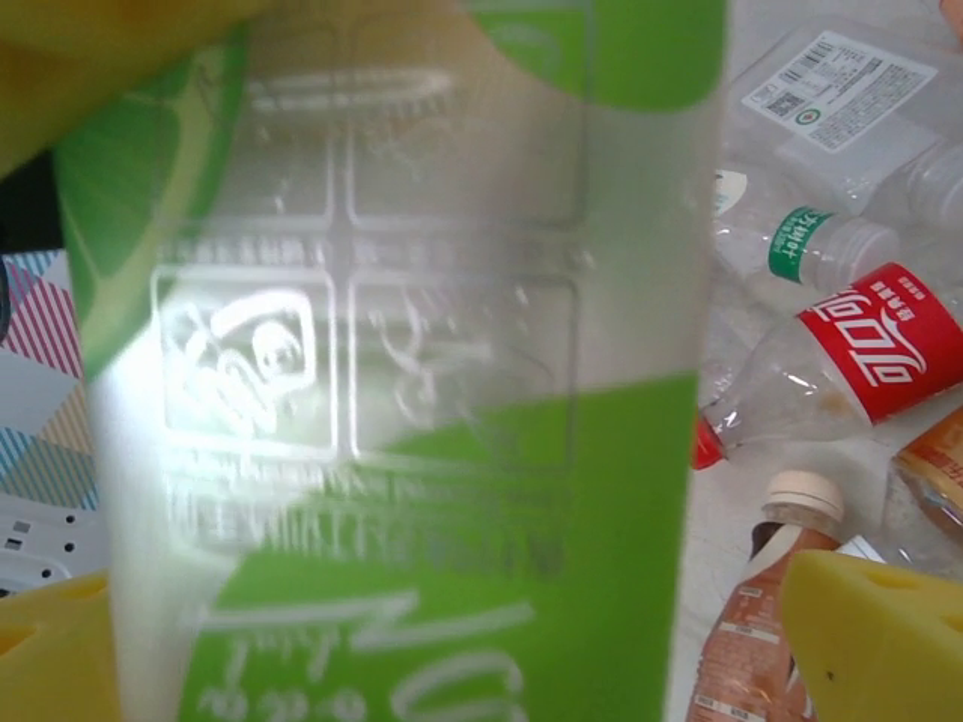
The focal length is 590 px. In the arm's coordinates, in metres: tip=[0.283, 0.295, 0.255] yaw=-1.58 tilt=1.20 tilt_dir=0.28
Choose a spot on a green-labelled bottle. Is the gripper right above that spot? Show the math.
Green-labelled bottle: at (438, 378)
Going straight down, the gripper lands at: (783, 709)
Gap right in the picture ≈ 0.029 m (measured in the arm's xy plane; from this camera angle, the point appears left of the landing spot)
Gap up in the picture ≈ 0.001 m
Picture right, in the arm's axes = (cos(yaw), sin(yaw)) = (cos(-1.58), sin(-1.58)) = (-0.009, -1.000)
Picture up, in the arm's axes = (-sin(yaw), cos(yaw)) = (1.000, -0.009)
Move = gap right · picture right + gap up · picture up = 0.029 · (-0.009, -1.000) + 0.001 · (1.000, -0.009) = (0.001, -0.029) m
New position = tip + move = (0.283, 0.295) + (0.001, -0.029) = (0.284, 0.266) m
Distance to move = √(0.001² + (-0.029)²) = 0.029 m
Lined up (within 0.02 m)? 0.029 ≥ 0.02, so no
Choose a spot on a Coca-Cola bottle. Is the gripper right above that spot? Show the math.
Coca-Cola bottle: at (858, 354)
Going straight down, the gripper lands at: (783, 709)
Gap right in the picture ≈ 0.070 m
Gap up in the picture ≈ 0.128 m
Picture right, in the arm's axes = (cos(yaw), sin(yaw)) = (cos(-1.58), sin(-1.58)) = (-0.009, -1.000)
Picture up, in the arm's axes = (-sin(yaw), cos(yaw)) = (1.000, -0.009)
Move = gap right · picture right + gap up · picture up = 0.070 · (-0.009, -1.000) + 0.128 · (1.000, -0.009) = (0.127, -0.071) m
New position = tip + move = (0.283, 0.295) + (0.127, -0.071) = (0.410, 0.224) m
Distance to move = √(0.127² + (-0.071)²) = 0.145 m
Lined up (within 0.02 m)? 0.145 ≥ 0.02, so no
